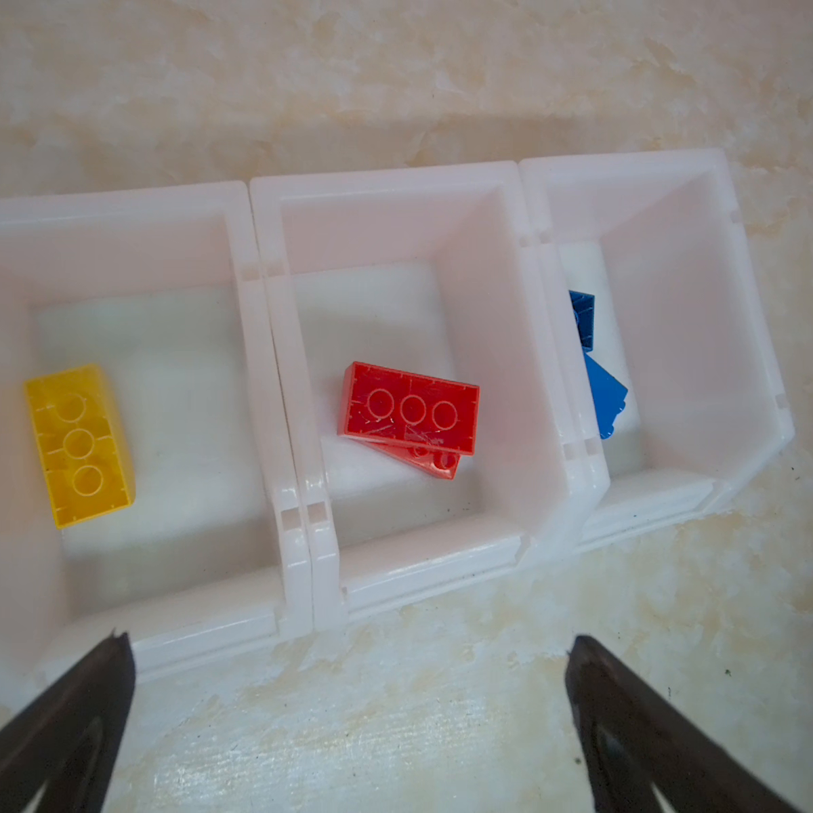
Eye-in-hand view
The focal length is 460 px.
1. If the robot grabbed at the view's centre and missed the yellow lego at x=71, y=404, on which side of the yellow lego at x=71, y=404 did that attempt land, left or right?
right
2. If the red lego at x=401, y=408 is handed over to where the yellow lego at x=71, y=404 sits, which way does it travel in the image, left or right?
left
